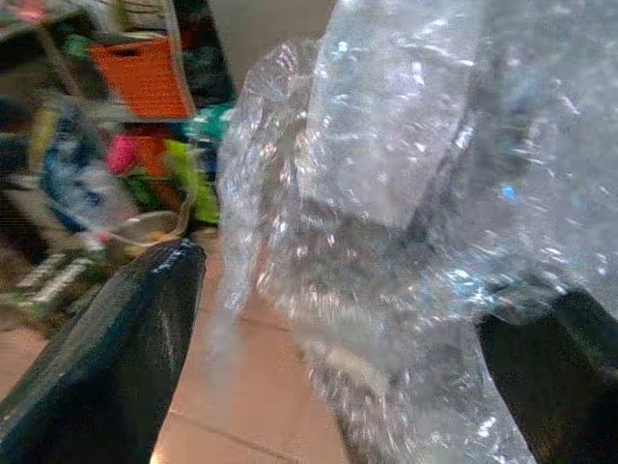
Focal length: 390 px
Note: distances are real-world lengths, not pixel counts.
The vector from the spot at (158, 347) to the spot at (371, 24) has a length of 8.4 centimeters.
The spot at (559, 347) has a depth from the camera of 7.0 centimeters.
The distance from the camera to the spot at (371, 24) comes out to 9.2 centimeters.
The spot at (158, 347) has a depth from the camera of 7.3 centimeters.
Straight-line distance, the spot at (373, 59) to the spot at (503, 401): 8.5 centimeters.
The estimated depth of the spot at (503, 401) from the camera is 9.2 centimeters.
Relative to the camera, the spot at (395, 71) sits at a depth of 8.9 centimeters.
